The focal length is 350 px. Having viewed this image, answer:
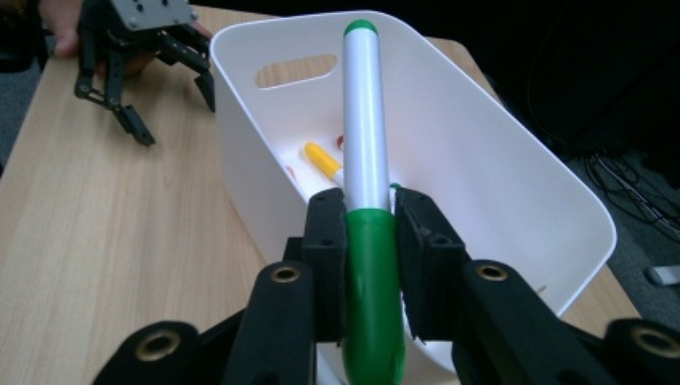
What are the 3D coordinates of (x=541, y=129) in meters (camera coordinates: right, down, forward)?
(0.933, -0.298, 1.592)

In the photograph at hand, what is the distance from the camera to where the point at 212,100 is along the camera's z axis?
37.3 cm

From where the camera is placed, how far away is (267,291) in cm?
6.6

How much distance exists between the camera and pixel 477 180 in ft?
1.000

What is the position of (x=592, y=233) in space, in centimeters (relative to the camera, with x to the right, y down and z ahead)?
(17.0, 2.7, 23.1)

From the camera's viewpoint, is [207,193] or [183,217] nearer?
[183,217]

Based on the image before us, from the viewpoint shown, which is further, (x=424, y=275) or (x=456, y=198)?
(x=456, y=198)

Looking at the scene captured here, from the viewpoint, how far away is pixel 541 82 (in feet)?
4.957

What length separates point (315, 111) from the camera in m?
0.359

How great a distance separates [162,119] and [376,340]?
36.0 cm

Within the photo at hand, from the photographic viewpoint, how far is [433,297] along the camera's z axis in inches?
3.09

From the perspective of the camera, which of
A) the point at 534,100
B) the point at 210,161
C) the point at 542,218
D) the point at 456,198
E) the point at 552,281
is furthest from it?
the point at 534,100

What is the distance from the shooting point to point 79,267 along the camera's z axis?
0.263 metres

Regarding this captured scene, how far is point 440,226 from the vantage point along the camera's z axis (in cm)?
8.4

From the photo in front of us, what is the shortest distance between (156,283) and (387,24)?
289mm

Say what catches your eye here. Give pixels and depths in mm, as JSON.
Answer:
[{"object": "green-capped white marker pen", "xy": [364, 145], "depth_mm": 126}]

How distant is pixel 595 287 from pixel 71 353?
1.607ft

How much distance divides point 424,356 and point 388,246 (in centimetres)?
7.2
